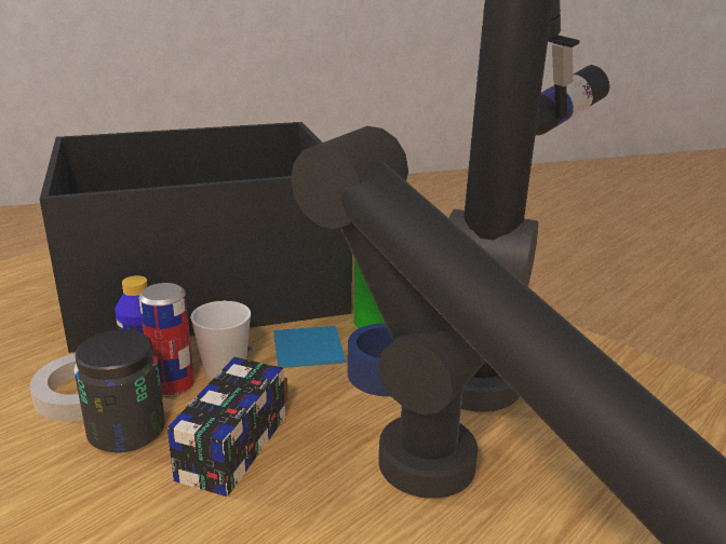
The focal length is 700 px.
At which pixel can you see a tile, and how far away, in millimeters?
(308,347), 954 millimeters

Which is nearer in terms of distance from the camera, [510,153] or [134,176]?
[510,153]

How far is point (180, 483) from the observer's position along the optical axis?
0.72m

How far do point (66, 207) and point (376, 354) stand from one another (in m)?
0.44

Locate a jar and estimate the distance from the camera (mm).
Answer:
(119, 390), 721 mm

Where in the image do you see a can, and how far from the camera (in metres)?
[169,335], 0.814 metres

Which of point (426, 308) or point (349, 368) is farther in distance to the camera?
point (349, 368)

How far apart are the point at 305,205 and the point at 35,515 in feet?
1.31

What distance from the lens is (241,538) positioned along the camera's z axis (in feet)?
2.16

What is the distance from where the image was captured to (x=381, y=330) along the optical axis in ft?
3.04

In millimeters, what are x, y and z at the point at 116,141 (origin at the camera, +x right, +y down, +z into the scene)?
(-398, -210, 1121)

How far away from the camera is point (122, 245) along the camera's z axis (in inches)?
35.38

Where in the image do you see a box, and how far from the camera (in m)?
[227,425], 0.695 m

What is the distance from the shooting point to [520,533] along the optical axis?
673mm

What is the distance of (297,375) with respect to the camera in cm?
90.4

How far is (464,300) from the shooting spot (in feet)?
1.67

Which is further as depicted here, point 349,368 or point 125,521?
point 349,368

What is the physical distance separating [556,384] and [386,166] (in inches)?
10.72

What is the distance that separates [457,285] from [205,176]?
2.540 feet

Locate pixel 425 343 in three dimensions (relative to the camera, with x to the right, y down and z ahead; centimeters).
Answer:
(5.7, 6.6, 64.4)

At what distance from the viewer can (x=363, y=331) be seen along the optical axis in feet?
2.99
